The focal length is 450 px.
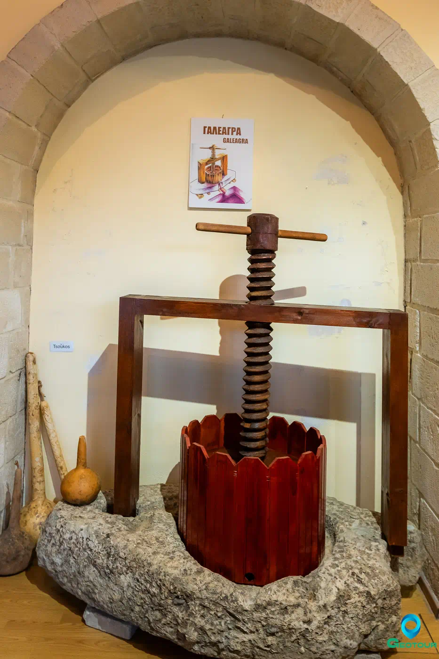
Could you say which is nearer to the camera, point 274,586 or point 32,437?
point 274,586

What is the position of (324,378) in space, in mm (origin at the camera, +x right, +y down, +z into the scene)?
(420, 194, 1809)

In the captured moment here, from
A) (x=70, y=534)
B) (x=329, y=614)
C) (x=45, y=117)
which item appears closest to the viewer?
(x=329, y=614)

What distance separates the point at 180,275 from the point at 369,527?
44.4 inches

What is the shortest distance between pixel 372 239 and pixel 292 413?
75 cm

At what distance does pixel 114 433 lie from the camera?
1876mm

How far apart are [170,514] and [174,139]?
140 cm

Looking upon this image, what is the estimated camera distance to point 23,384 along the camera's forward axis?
1.83 metres

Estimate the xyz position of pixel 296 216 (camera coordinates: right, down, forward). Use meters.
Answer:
(0.30, -0.44, 1.79)

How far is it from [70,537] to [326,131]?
1695 mm

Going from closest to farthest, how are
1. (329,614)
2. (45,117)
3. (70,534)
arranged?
(329,614) < (70,534) < (45,117)

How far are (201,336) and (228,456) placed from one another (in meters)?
0.63

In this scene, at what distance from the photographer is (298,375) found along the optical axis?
1815 mm

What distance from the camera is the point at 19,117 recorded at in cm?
160

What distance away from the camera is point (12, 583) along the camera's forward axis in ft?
5.17

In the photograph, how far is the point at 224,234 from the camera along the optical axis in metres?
1.81

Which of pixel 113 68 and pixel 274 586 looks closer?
pixel 274 586

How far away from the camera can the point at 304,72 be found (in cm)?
177

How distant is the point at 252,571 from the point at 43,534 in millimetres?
668

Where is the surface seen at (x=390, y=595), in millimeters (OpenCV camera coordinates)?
(455, 707, 1210)

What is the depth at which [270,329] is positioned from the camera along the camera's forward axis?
148 cm

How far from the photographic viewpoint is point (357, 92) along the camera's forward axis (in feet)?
5.69
